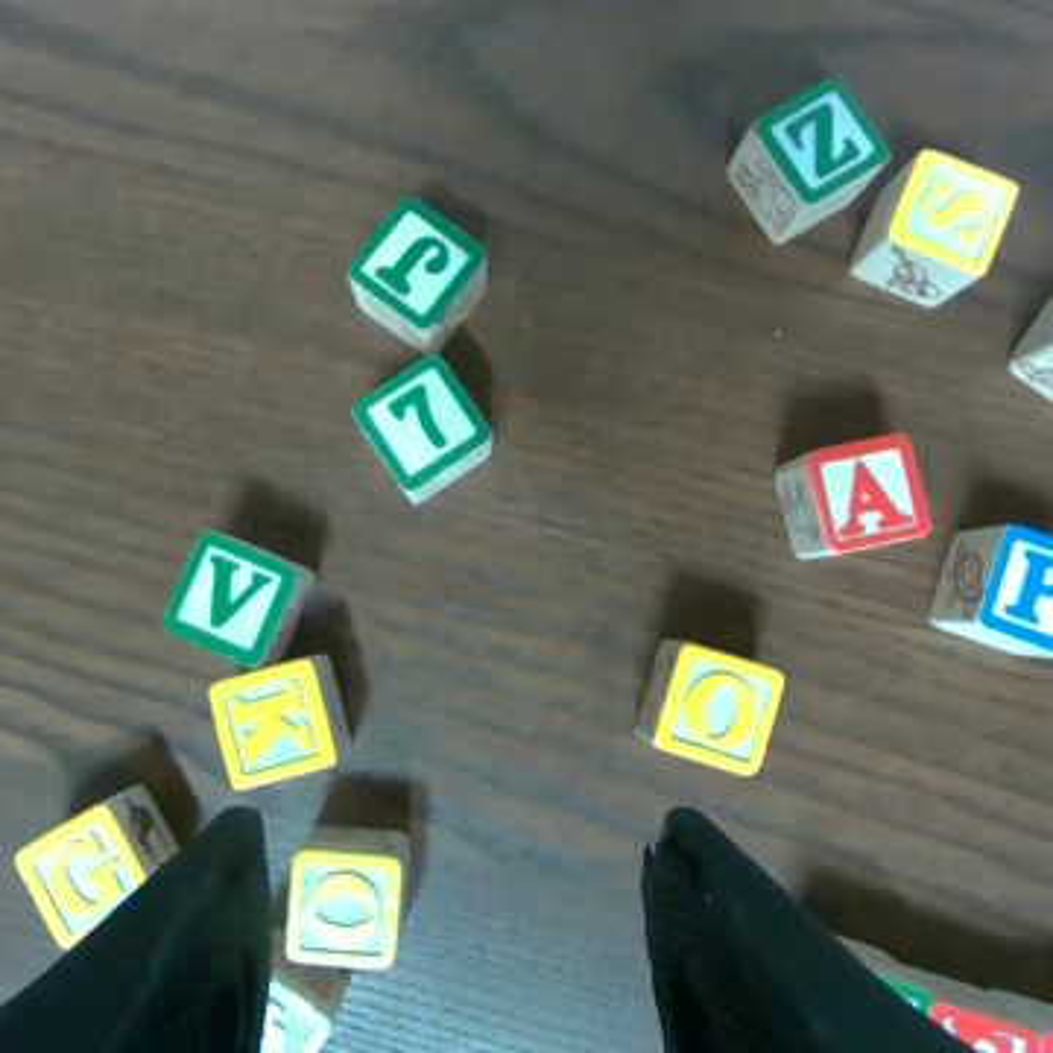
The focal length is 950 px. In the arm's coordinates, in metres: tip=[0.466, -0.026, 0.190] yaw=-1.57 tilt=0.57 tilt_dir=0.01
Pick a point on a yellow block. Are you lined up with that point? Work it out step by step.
Yellow block: pixel (955, 206)
Spot straight below the gripper: (449, 715)
Gap right in the picture ≈ 0.142 m
Gap up in the picture ≈ 0.146 m
Picture right, in the arm's axes = (cos(yaw), sin(yaw)) = (cos(-1.57), sin(-1.57)) = (0.001, -1.000)
Picture up, in the arm's axes = (-sin(yaw), cos(yaw)) = (1.000, 0.001)
Move = gap right × picture right + gap up × picture up = 0.142 × (0.001, -1.000) + 0.146 × (1.000, 0.001) = (0.146, -0.142) m
Goal = tip + move = (0.466, -0.026) + (0.146, -0.142) = (0.612, -0.168) m
Distance to move = √(0.146² + (-0.142)²) = 0.204 m
Lined up (within 0.02 m)? 0.204 ≥ 0.02, so no
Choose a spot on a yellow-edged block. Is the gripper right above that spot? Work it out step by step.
Yellow-edged block: pixel (279, 715)
Spot straight below the gripper: (449, 715)
Gap right in the picture ≈ -0.046 m
Gap up in the picture ≈ 0.001 m
Picture right, in the arm's axes = (cos(yaw), sin(yaw)) = (cos(-1.57), sin(-1.57)) = (0.001, -1.000)
Picture up, in the arm's axes = (-sin(yaw), cos(yaw)) = (1.000, 0.001)
Move = gap right × picture right + gap up × picture up = -0.046 × (0.001, -1.000) + 0.001 × (1.000, 0.001) = (0.001, 0.046) m
Goal = tip + move = (0.466, -0.026) + (0.001, 0.046) = (0.467, 0.020) m
Distance to move = √(0.001² + 0.046²) = 0.046 m
Lined up (within 0.02 m)? 0.046 ≥ 0.02, so no
